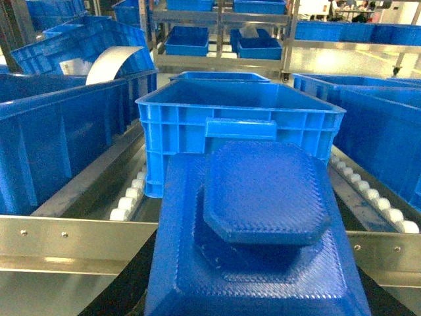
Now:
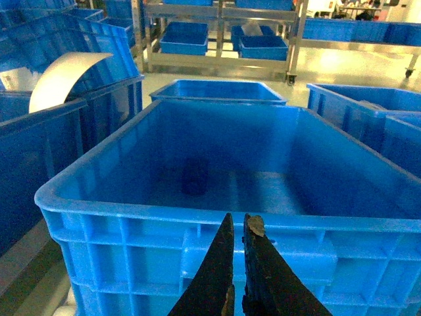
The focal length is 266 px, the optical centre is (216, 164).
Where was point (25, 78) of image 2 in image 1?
[79, 66]
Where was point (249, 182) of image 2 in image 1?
hidden
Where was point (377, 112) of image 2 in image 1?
[335, 86]
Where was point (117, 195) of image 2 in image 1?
hidden
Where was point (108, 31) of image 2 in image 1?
[133, 32]
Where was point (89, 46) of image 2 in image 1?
[123, 43]
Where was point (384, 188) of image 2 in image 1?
hidden
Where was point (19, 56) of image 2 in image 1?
[76, 50]
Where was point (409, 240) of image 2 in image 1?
[311, 119]
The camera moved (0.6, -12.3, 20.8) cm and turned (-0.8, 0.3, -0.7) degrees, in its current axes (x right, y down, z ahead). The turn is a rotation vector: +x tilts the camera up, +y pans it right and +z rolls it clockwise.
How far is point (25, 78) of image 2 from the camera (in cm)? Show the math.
In image 1: (79, 66)
Lens distortion: small
Without the rotation = (79, 66) rotated by (0.8, -0.3, 0.7) degrees = (78, 60)
Shift in x = 78 - 25 = 53 px
Pixels from centre = 78 - 216 = -138 px
Depth = (focal length * move right - pixels from centre * move ahead) / shift = (266 * 0.6 - (-138) * 20.8) / 53 = (159.6 - (-2870.4)) / 53 = 3030 / 53 = 57.2 cm
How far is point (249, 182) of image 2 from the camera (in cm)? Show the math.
In image 1: hidden, so can't triangulate
Estimated depth: about 57.4 cm
